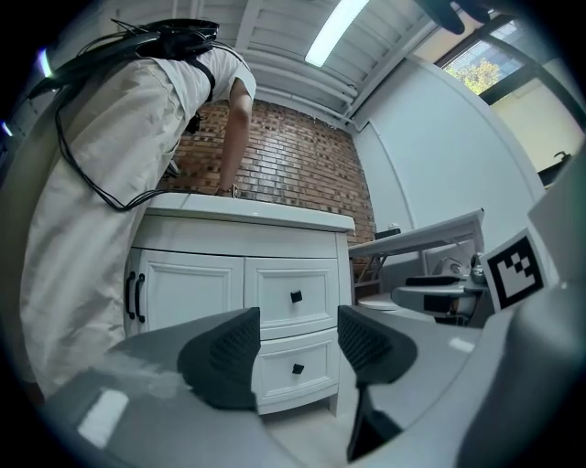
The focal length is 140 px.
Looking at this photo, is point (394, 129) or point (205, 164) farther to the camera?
point (394, 129)

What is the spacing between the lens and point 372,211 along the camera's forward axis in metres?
1.207

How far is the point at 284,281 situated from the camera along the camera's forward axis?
14.25 inches

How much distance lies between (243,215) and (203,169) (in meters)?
0.780

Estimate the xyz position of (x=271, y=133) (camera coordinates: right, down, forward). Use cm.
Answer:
(-20.6, -90.0, 105.0)

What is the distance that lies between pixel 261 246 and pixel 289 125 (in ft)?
4.490

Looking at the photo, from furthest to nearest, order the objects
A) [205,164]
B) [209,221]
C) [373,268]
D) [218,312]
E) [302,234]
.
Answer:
[373,268] → [205,164] → [302,234] → [209,221] → [218,312]

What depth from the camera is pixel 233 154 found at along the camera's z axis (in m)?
0.424

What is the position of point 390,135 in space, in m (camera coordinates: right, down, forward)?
(0.905, -0.950, 0.984)

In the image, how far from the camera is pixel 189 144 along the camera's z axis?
0.780 metres

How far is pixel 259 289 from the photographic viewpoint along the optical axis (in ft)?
1.096

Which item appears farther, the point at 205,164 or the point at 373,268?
the point at 373,268

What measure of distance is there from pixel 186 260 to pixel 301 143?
128.2 centimetres

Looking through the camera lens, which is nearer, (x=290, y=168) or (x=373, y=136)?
(x=290, y=168)

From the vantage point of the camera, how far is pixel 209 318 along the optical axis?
0.064m

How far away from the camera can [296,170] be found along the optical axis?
102.9cm

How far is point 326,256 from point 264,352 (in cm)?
32.3

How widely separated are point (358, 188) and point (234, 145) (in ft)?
3.793

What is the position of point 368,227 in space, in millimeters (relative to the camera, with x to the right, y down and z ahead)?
(653, -76, 1141)

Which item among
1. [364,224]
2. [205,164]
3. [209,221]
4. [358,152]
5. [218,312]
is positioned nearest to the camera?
[218,312]

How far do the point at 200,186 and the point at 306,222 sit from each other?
78.8 centimetres

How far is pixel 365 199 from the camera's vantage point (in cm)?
121.4

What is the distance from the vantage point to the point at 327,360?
0.336 meters
